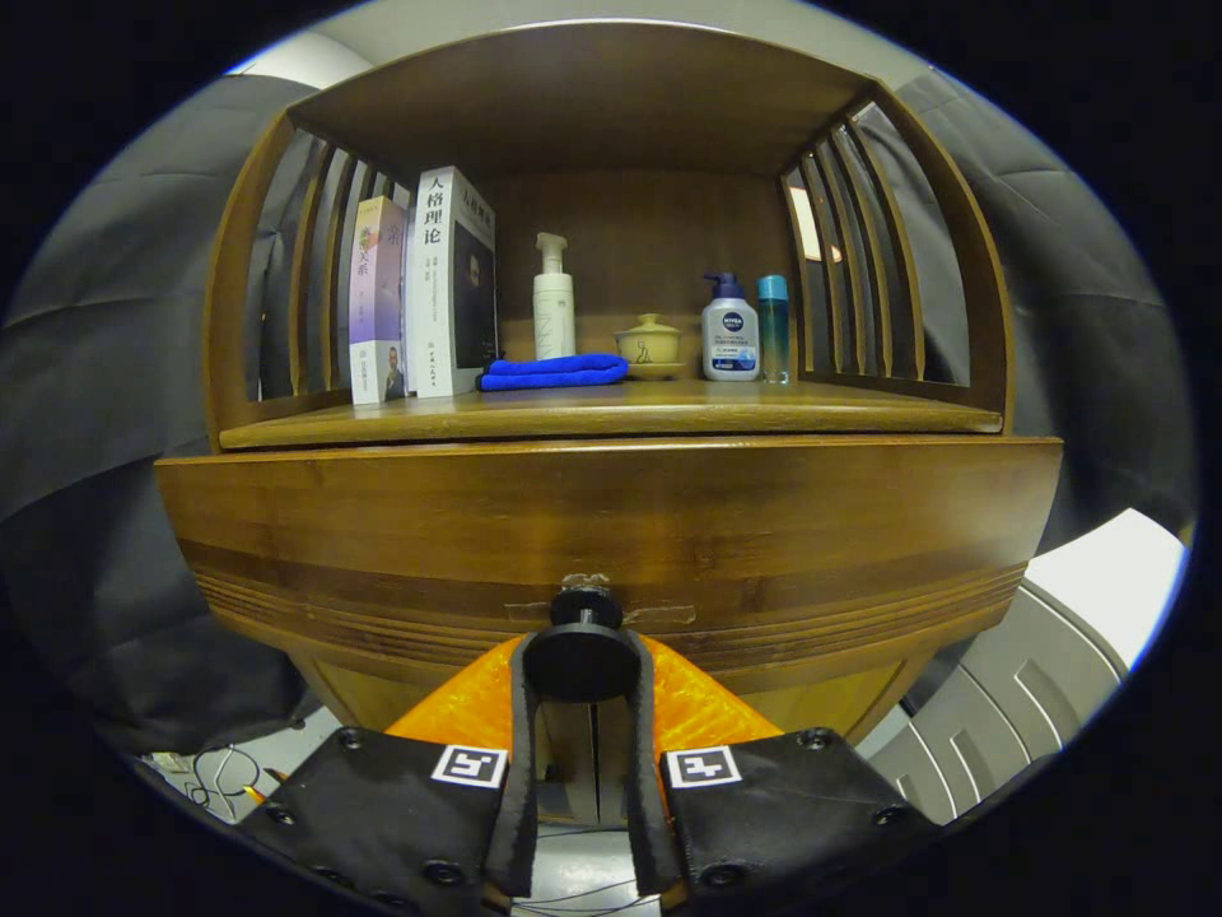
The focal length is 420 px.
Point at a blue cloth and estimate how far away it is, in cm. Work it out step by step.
Position in the image: (589, 367)
Edge pixels: (479, 375), (628, 367)
Size in the image = √((628 − 479)² + (375 − 367)²) = 149 px
True size ≈ 13.7 cm
Distance from the camera = focal length × true size / size in the image = 420 × 13.7 / 149 = 38.6 cm
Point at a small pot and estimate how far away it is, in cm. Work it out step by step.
Position in the image: (647, 345)
Edge pixels: (615, 338), (679, 338)
Size in the image = 679 − 615 = 64 px
True size ≈ 6.8 cm
Distance from the camera = focal length × true size / size in the image = 420 × 6.8 / 64 = 44.6 cm
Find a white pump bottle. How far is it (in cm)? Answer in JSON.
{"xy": [550, 291], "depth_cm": 39.7}
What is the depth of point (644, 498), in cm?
16.0
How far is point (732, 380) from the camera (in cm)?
42.0
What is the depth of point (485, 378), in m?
0.358
